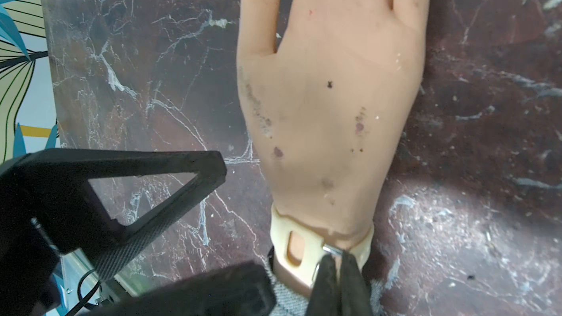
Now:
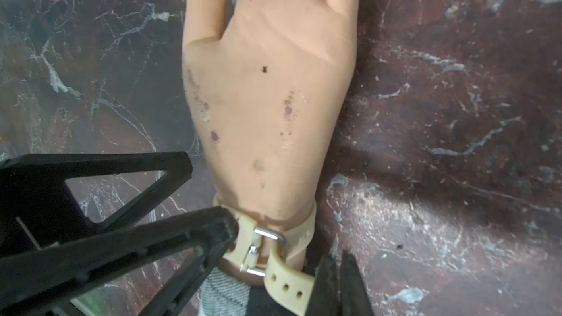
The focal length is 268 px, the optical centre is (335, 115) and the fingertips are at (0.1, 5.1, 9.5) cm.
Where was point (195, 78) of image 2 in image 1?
[254, 93]
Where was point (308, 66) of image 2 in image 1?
[379, 83]
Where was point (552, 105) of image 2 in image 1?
out of view
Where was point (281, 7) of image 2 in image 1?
[346, 21]
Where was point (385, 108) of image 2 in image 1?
[463, 130]
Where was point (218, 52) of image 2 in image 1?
[276, 65]
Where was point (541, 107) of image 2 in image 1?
out of view
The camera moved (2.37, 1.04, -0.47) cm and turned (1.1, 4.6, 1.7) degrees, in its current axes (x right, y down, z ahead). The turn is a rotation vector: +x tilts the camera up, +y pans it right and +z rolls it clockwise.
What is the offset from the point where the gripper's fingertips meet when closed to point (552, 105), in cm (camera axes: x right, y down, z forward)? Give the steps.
Match in image 1: out of view, so can't triangulate
Depth ≈ 10.1 cm
Right of the camera = (x - centre x) × depth / focal length = (552 - 335) × 10.1 / 268 = 8.2 cm
Down from the camera = (y - centre y) × depth / focal length = (105 - 115) × 10.1 / 268 = -0.4 cm
Offset = (right, down, depth) - fingertips = (8.2, -0.4, 10.1) - (0.1, 5.1, 9.5) = (8.1, -5.5, 0.6) cm
Between the fingers? no
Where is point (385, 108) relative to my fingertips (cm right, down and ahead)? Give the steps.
Match in image 1: (463, 130)
Lens distortion: small
Corrected for the turn = (463, 130) rotated by (-1.1, -4.6, -1.7) degrees = (438, 131)
Disparity in x = 438 - 385 = 53 px
Pixels from centre = 438 - 335 = 103 px
Depth = (focal length × move right - pixels from centre × move ahead) / disparity = (268 × 2.37 - 103 × (-0.47)) / 53 = (635.16 - (-48.41)) / 53 = 683.57 / 53 = 12.9 cm
Right of the camera = (x - centre x) × depth / focal length = (385 - 335) × 12.9 / 268 = 2.4 cm
Down from the camera = (y - centre y) × depth / focal length = (108 - 115) × 12.9 / 268 = -0.3 cm
Offset = (right, down, depth) - fingertips = (2.4, -0.3, 12.9) - (0.1, 5.1, 9.5) = (2.3, -5.4, 3.4) cm
Between the fingers? no
